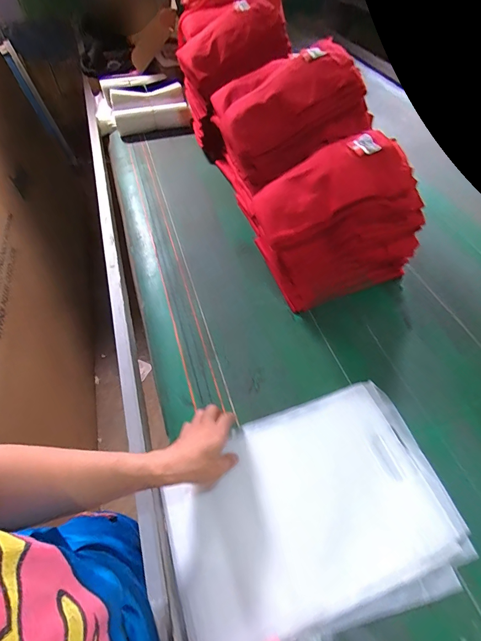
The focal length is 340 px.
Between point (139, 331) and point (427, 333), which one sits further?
point (139, 331)

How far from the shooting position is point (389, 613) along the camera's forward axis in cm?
43.5

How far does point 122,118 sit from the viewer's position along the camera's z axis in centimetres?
117.5

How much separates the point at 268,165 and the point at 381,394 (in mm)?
507

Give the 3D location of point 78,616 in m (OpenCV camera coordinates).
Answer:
(-0.126, 0.230, 0.266)

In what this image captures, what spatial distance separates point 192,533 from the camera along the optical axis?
0.493 metres

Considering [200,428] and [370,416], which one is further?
[370,416]

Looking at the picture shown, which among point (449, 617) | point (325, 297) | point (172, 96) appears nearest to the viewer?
point (449, 617)

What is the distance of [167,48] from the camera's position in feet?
4.422

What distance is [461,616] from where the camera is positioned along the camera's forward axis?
0.431 metres

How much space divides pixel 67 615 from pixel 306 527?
1.118ft

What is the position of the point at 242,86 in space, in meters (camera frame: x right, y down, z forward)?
(0.006, -0.555, 0.816)

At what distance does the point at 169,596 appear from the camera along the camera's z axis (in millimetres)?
453

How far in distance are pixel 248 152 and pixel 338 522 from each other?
26.95 inches

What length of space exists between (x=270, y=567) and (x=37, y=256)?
1.643 metres

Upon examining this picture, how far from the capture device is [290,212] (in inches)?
24.16

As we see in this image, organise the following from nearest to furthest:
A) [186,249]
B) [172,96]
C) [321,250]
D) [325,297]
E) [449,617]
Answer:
[449,617]
[321,250]
[325,297]
[186,249]
[172,96]

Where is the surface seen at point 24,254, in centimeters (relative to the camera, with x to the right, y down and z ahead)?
(-92.1, -28.1, 146.4)

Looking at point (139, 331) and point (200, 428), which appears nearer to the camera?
point (200, 428)

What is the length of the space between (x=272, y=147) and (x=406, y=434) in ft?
1.930

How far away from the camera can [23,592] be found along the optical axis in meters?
0.229

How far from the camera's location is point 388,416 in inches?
22.45

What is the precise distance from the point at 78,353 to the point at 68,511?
56.59 inches
